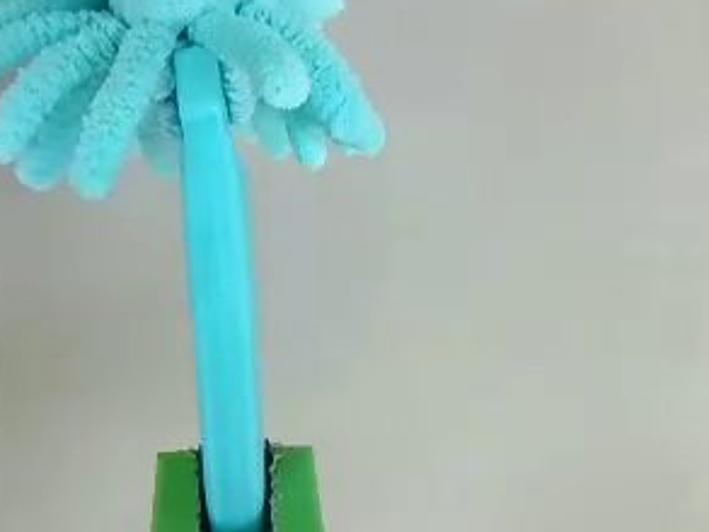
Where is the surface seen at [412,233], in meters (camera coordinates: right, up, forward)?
(0.021, 0.012, 0.317)

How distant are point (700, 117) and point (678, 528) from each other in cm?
21.1

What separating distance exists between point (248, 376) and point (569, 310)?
9.97 inches

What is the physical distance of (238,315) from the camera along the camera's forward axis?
126 millimetres

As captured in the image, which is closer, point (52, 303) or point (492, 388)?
point (52, 303)

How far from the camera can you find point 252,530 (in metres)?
0.128

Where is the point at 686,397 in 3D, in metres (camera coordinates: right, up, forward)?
(0.162, -0.062, 0.405)

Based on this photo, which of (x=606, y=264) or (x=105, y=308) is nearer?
(x=105, y=308)

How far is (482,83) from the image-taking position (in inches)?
12.42

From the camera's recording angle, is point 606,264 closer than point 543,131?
No

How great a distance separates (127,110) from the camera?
119mm

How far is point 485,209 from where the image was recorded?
32.8cm

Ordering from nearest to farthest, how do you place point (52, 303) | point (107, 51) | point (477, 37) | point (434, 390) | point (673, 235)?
point (107, 51)
point (52, 303)
point (477, 37)
point (434, 390)
point (673, 235)

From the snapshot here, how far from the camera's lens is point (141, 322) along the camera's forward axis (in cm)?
28.1

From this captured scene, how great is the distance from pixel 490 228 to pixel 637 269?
0.083m

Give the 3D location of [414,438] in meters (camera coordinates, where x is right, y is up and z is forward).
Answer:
(0.024, -0.067, 0.339)

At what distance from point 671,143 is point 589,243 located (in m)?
0.060

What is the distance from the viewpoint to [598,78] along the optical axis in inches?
13.32

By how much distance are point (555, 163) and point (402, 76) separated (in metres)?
0.076

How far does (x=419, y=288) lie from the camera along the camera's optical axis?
32.3 cm

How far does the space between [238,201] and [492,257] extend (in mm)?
221

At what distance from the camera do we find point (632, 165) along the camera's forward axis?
0.355 meters

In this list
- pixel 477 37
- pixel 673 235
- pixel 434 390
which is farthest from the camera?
pixel 673 235
